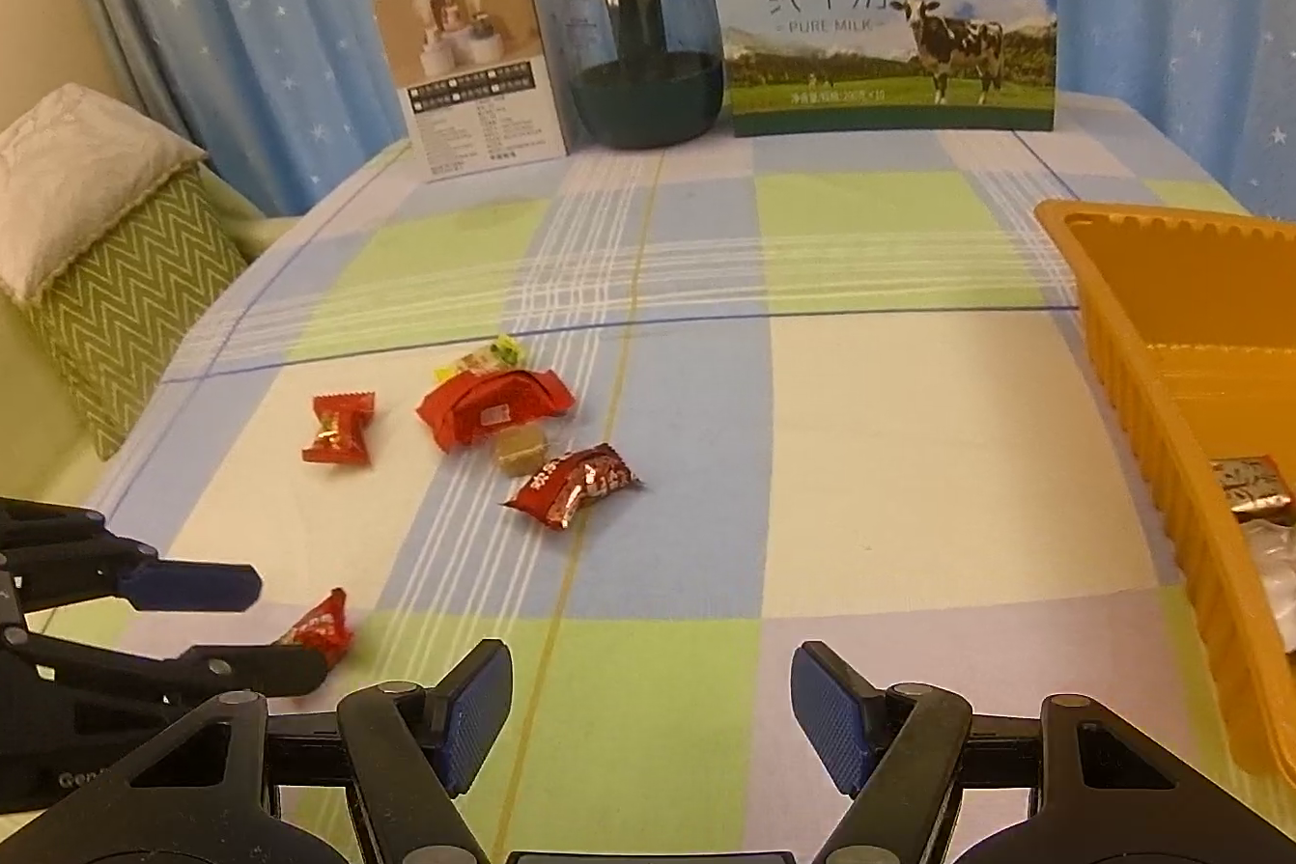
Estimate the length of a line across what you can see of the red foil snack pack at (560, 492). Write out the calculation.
True span ≈ 4.2 cm
Endpoints: (527, 513), (620, 457)
Span in the image = √((620 - 527)² + (513 - 457)²) = 109 px
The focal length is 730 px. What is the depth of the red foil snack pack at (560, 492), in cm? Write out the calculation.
Depth = focal length × true span / span in the image = 730 × 4.2 / 109 = 28.1 cm
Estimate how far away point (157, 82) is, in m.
1.044
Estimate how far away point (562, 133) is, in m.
0.553
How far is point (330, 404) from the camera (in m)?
0.340
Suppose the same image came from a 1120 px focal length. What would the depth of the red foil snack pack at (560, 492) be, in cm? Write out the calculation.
Depth = focal length × true span / span in the image = 1120 × 4.2 / 109 = 43.2 cm
